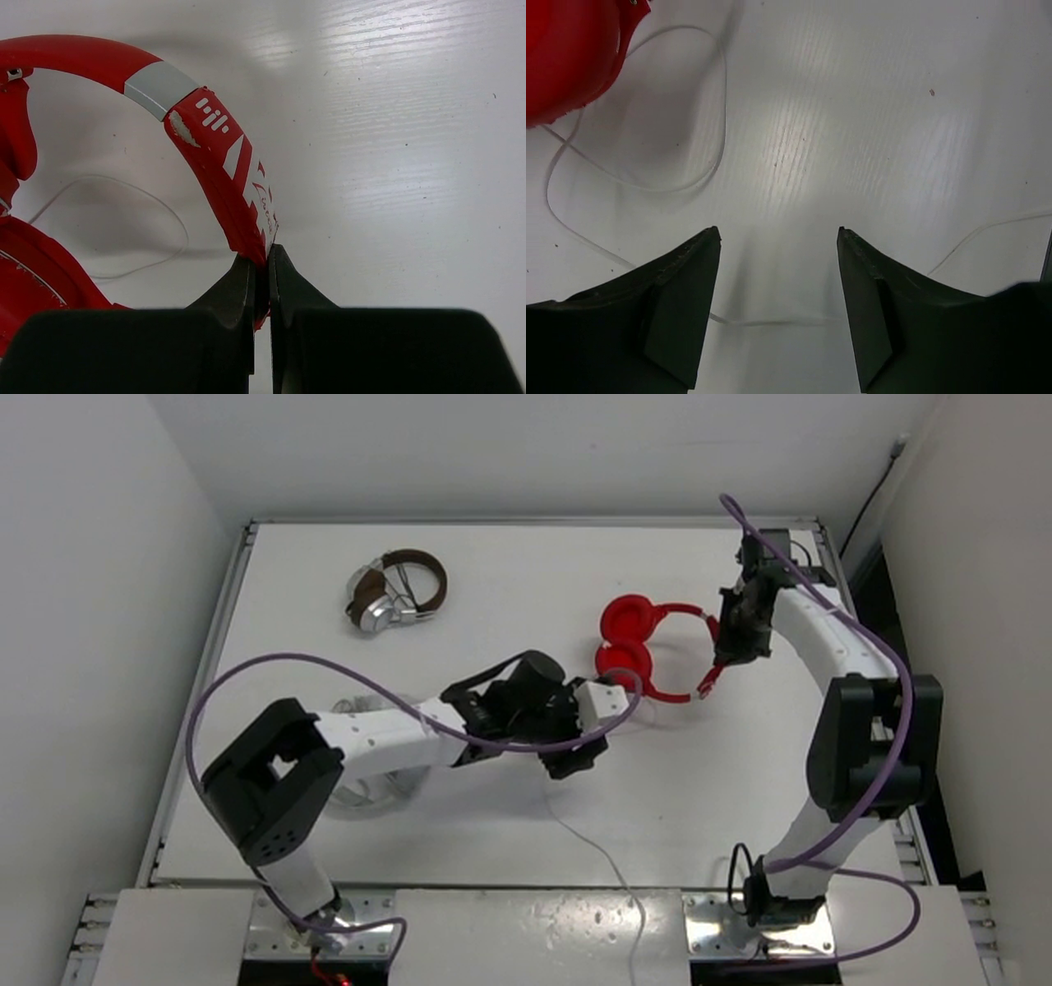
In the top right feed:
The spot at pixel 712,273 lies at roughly 142 millimetres from the camera.
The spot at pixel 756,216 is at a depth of 227 millimetres.
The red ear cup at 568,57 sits 126 millimetres from the camera.
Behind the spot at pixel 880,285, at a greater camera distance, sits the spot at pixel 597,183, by 148 millimetres.
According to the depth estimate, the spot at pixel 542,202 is 232 millimetres from the camera.
